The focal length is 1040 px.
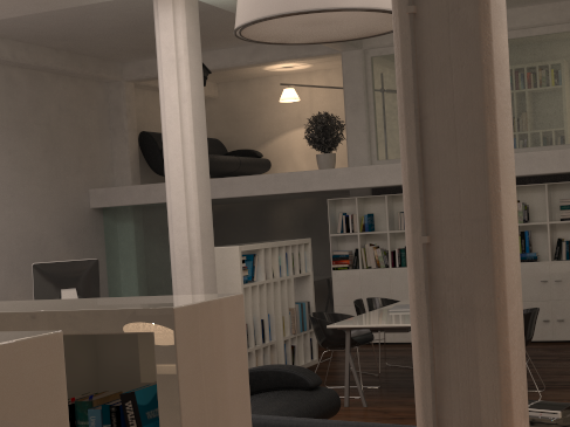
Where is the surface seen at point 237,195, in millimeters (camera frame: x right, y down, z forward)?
(-821, -297, 17791)

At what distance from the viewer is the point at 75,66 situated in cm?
1824

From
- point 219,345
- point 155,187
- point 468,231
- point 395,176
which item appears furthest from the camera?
point 155,187

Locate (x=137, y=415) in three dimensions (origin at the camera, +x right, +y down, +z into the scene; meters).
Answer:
(-0.51, 0.70, 3.55)

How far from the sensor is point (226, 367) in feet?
12.4

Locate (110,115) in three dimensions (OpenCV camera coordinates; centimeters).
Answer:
(-331, -186, 1979)

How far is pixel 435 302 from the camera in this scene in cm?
432

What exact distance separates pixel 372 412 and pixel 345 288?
6.16 metres

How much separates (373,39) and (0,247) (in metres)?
7.08

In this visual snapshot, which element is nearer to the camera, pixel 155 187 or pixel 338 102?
pixel 155 187

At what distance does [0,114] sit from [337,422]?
12.8 m

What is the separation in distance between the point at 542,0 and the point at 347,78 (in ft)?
11.5

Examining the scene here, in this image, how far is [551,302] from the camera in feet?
53.0

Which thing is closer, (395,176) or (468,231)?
(468,231)

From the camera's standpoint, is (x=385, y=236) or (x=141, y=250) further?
(x=141, y=250)

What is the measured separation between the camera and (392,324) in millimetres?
11520

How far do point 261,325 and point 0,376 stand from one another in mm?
10712

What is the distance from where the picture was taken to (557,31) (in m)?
16.6

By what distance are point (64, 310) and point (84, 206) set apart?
50.8 feet

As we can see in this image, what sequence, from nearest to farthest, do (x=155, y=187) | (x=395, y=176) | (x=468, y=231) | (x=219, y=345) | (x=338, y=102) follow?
1. (x=219, y=345)
2. (x=468, y=231)
3. (x=395, y=176)
4. (x=155, y=187)
5. (x=338, y=102)

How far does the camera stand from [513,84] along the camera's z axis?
17.0 meters

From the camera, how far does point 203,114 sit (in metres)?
12.2

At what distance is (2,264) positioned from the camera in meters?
16.6
